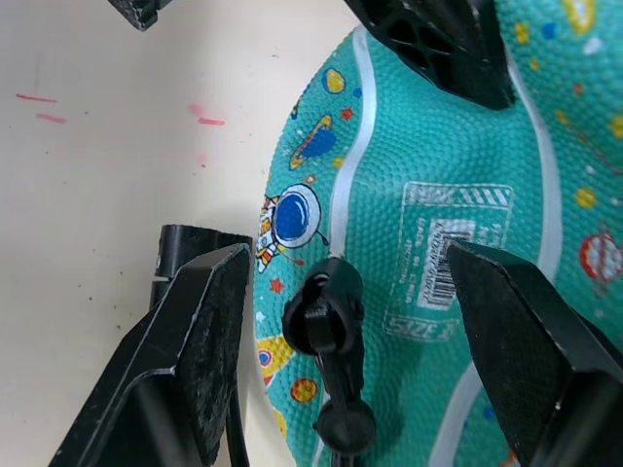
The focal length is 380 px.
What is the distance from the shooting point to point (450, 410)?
104 mm

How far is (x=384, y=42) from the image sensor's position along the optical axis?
4.23 inches

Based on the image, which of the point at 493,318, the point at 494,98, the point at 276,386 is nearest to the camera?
the point at 493,318

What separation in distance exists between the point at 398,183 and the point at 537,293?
0.199 feet

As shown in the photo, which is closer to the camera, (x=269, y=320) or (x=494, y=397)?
(x=494, y=397)

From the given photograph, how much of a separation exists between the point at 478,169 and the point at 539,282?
0.170 ft

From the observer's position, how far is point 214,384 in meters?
0.07

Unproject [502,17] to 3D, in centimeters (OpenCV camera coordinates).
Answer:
(4.6, -5.1, 9.2)

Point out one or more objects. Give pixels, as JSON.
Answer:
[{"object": "needle fitting", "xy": [326, 322]}]

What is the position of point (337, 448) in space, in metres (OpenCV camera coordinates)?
(0.006, 0.057, 0.097)

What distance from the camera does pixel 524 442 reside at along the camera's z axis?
0.226 feet

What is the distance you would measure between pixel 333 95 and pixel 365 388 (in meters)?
0.10

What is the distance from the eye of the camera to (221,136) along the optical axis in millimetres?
208

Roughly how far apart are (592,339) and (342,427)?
61mm

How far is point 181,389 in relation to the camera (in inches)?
2.37

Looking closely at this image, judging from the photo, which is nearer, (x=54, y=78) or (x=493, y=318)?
(x=493, y=318)

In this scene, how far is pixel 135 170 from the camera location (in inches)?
7.97

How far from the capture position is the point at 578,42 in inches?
3.11
